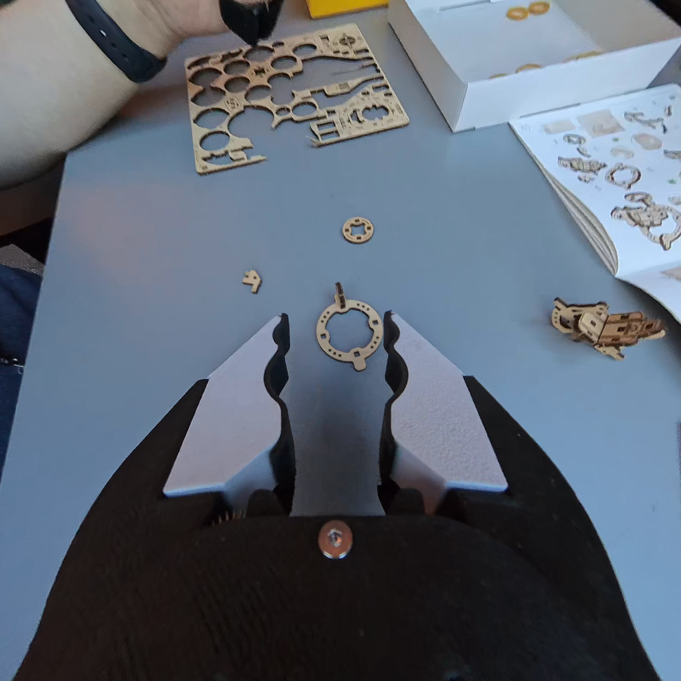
I'm trying to tell which is farther from the camera, pixel (x=324, y=121) or pixel (x=27, y=355).

pixel (x=324, y=121)

From this vantage point, how far off is the open booklet at (x=626, y=184), in inches?

8 in

Depth reading at the small wooden disc at (x=358, y=230), in inches?

8 in

I'd like the distance from the camera to the punched-out plywood sheet at (x=294, y=95). (Unit: inches)

10 in

How far from the camera would you say the small wooden sub-assembly at (x=604, y=326) is, in inches?

6 in

is pixel (x=38, y=66) nearer to camera compared to pixel (x=664, y=610)
Write 1 for yes and 0 for no.

0

Not the pixel distance, the real one: how far is pixel (x=243, y=52) from the small wooden sub-assembly at (x=604, y=326), in inches?

16 in

